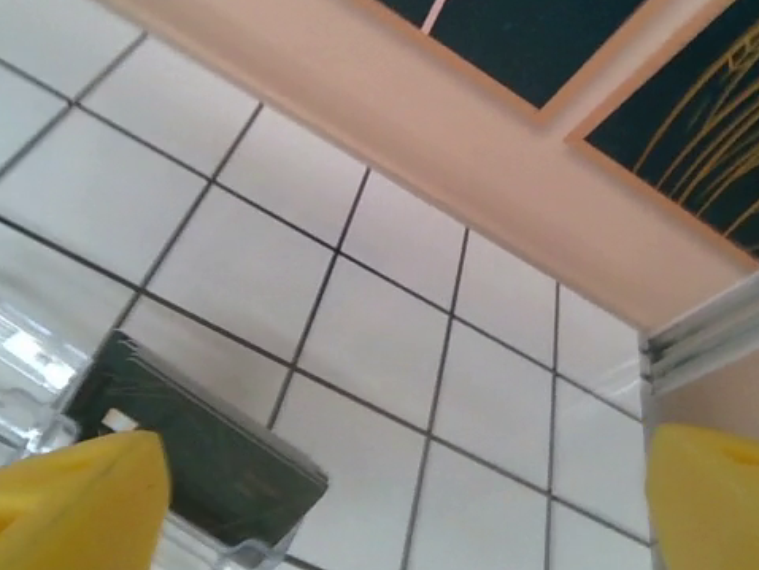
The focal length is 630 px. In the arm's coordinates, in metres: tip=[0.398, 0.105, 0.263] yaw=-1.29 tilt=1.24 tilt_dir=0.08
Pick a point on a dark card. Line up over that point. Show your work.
Dark card: at (188, 453)
Spot straight below the gripper: below the image
Error right in the image: about -0.002 m
Error up in the image: about 0.052 m
Image right, in the arm's axes = (cos(yaw), sin(yaw)) = (cos(-1.29), sin(-1.29)) = (0.277, -0.961)
Image up, in the arm's axes = (-sin(yaw), cos(yaw)) = (0.961, 0.277)
Move = error right * image right + error up * image up = -0.002 * (0.277, -0.961) + 0.052 * (0.961, 0.277) = (0.049, 0.016) m
Goal = tip + move = (0.398, 0.105) + (0.049, 0.016) = (0.447, 0.121) m
Distance to move = sqrt(0.049^2 + 0.016^2) = 0.052 m
Lined up to begin with (within 0.02 m)? 0.052 >= 0.02, so no
